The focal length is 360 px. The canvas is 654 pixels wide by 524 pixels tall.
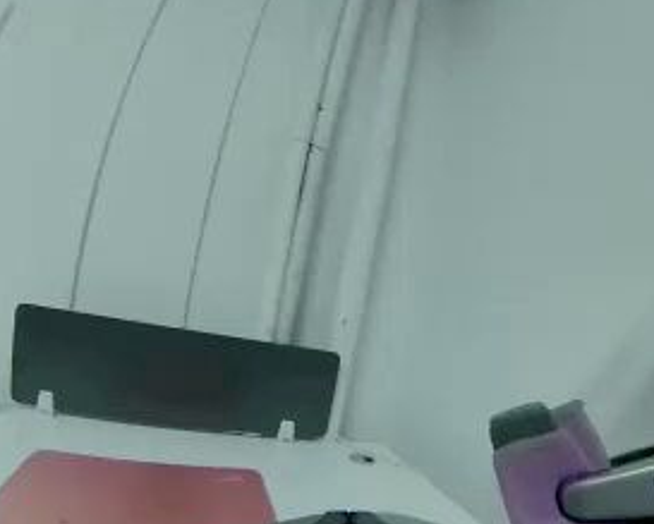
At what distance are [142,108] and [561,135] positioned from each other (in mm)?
1032

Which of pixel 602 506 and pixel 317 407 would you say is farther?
pixel 317 407

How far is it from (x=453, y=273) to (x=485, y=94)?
52.3 centimetres

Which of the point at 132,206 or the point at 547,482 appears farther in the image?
the point at 132,206

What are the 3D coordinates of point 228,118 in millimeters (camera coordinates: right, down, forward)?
(-276, -414, 1021)

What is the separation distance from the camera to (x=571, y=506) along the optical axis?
0.153m

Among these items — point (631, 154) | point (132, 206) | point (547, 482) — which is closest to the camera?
point (547, 482)

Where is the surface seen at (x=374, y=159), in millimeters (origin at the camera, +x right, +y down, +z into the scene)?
(139, -308, 1080)

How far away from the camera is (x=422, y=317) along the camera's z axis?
95.1 cm

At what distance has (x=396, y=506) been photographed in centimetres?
58.3

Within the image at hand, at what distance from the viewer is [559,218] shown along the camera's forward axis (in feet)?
2.137

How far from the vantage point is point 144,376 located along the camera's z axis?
30.16 inches

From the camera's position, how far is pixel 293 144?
1.006m

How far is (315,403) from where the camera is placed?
0.885 metres

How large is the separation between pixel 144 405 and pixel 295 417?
378mm

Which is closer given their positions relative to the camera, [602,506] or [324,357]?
[602,506]

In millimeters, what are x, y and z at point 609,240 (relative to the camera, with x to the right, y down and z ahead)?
(488, -59, 541)

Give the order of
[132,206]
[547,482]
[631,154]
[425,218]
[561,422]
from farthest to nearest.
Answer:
[425,218], [132,206], [631,154], [561,422], [547,482]

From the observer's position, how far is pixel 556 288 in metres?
0.612

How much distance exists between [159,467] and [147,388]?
0.237 meters

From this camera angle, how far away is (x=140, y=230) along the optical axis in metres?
0.915

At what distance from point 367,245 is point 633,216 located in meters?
0.654

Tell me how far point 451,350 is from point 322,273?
0.434 metres
